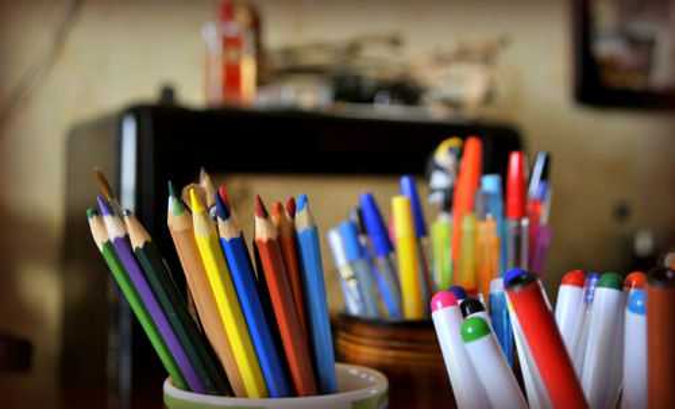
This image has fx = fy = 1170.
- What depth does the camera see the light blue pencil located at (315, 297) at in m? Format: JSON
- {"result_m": 0.427}
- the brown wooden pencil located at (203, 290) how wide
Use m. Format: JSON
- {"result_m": 0.007}
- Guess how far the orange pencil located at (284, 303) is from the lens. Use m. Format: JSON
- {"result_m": 0.418}
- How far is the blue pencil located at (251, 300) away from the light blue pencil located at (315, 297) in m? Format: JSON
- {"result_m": 0.025}
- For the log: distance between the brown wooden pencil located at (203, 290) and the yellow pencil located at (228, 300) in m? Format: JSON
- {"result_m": 0.010}
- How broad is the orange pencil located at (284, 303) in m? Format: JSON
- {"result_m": 0.007}
